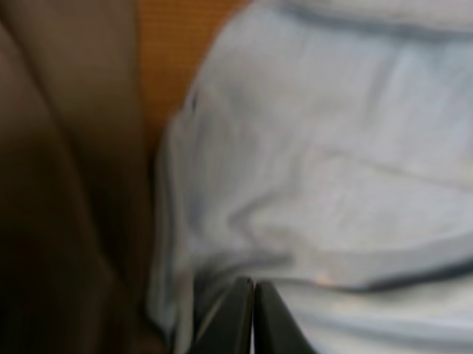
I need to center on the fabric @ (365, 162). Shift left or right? Right, no doubt.
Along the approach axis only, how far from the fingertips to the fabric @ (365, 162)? The fabric @ (365, 162): 7.2 centimetres.
